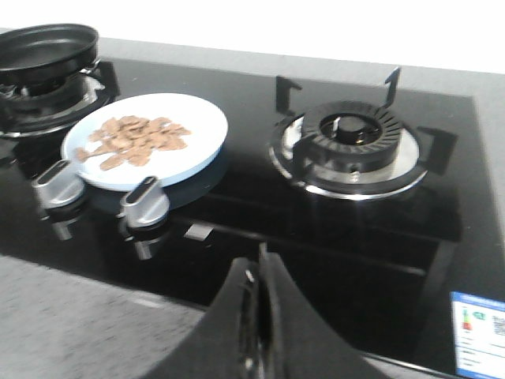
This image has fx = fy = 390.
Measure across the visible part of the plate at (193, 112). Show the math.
Actual span ~ 18.2 cm
Opposite edges: (62, 152), (226, 131)
Span in pixels = sqrt((226 - 62)**2 + (152 - 131)**2) = 165 px
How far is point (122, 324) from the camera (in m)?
0.298
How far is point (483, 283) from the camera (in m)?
0.310
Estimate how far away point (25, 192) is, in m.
0.417
